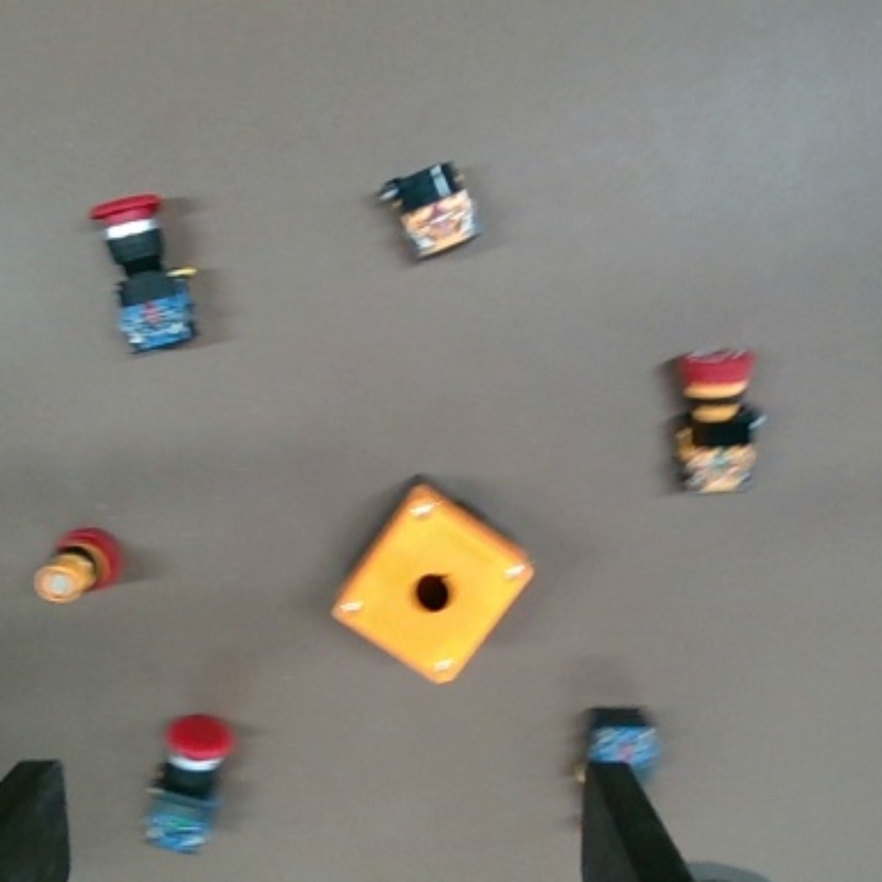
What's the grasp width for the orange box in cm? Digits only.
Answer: 7.6
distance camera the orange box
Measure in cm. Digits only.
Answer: 46.4
